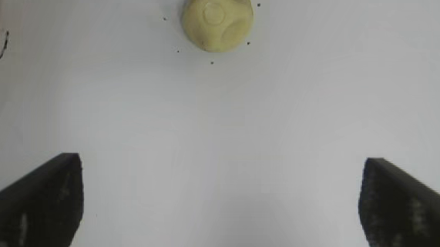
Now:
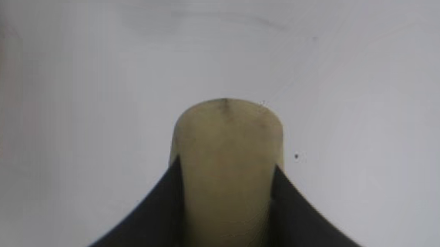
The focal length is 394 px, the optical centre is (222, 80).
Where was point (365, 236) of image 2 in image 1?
[327, 58]
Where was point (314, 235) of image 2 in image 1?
on the gripper
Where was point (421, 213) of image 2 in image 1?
[370, 30]
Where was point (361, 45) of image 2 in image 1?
out of view
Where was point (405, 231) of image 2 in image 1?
[360, 48]
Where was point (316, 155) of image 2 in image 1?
out of view
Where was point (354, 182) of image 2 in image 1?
[310, 13]
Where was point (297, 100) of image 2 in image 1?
out of view
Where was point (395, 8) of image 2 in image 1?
out of view
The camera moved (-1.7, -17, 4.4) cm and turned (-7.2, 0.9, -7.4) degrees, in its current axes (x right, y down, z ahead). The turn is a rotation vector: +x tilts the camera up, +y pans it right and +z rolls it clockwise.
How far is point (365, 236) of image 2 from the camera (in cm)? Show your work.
Same point in image 1: (327, 58)
Lens distortion: small
Without the rotation = (327, 58) rotated by (7.2, -0.9, 7.4) degrees = (327, 22)
Disparity in y = 22 - 236 = -214 px
Pixels from centre = 22 - 80 = -58 px
Depth = (focal length * move down - pixels from centre * move ahead) / disparity = (394 * (-17) - (-58) * 4.4) / (-214) = (-6698 - (-255.2)) / (-214) = -6442.8 / (-214) = 30.1 cm
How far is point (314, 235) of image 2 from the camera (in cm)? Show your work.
Same point in image 1: it moves with the camera, so can't triangulate
Depth by eye ~ 7.7 cm
